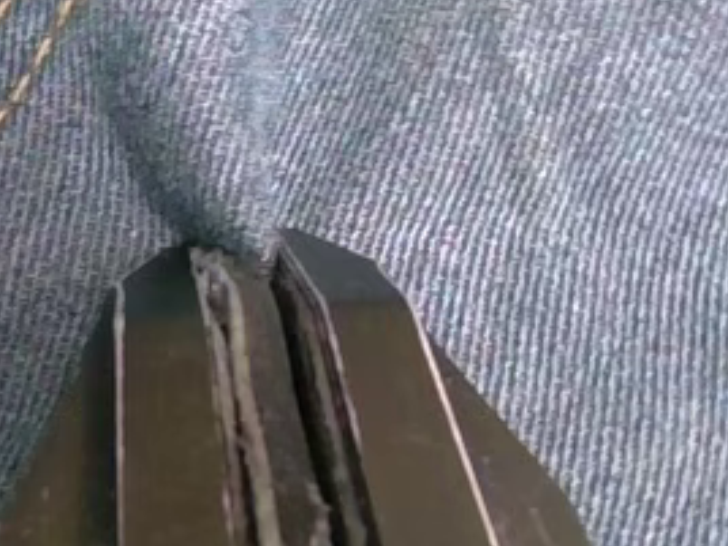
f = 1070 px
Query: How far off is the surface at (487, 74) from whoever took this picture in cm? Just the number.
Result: 10.6
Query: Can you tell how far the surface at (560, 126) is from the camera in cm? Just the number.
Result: 10.6
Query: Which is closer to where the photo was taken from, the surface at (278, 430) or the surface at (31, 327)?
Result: surface at (278, 430)
